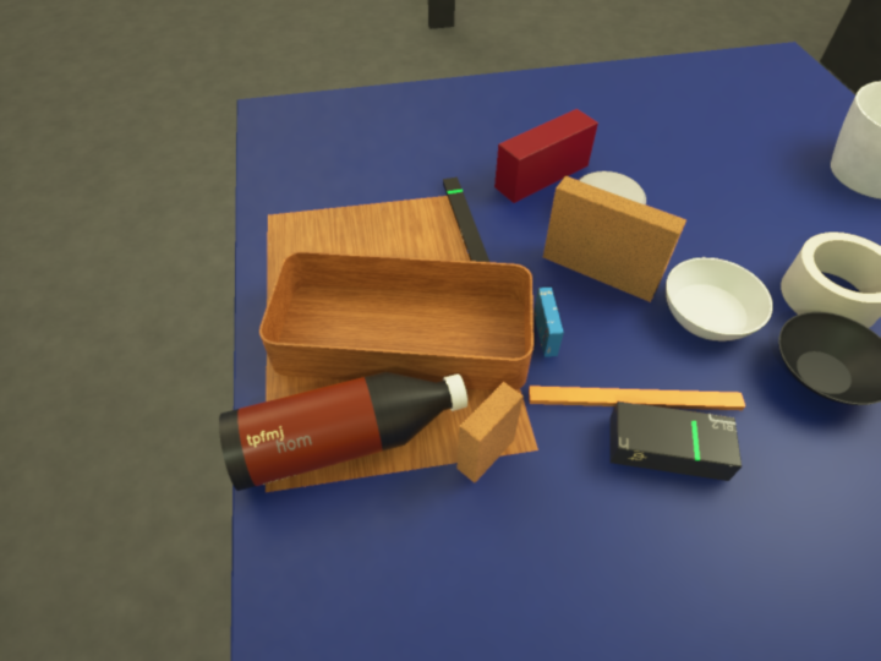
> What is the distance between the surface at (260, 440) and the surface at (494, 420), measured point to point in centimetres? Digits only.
18.5
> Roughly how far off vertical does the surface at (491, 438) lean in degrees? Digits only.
1
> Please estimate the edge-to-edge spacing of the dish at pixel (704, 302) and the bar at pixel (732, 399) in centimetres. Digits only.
5.4
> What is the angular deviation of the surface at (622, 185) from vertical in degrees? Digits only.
90
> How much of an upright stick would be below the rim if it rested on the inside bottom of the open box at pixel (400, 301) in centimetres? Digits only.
4.9
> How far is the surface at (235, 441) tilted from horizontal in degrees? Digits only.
18
